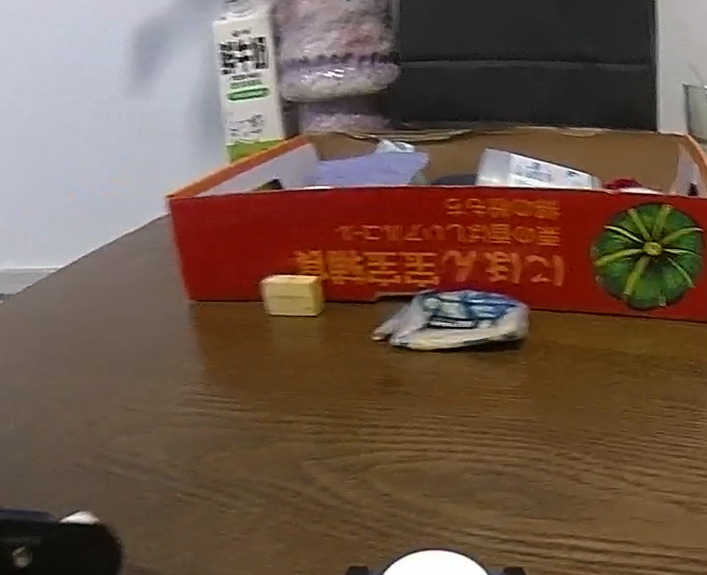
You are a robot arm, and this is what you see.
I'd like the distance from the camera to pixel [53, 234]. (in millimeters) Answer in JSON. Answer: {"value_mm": 1159}
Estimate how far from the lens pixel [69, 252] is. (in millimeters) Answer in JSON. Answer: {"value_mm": 1157}
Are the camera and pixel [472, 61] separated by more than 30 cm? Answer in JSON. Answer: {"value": true}
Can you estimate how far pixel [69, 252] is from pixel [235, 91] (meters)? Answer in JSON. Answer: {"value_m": 0.549}
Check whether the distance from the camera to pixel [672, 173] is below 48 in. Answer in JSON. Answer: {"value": true}
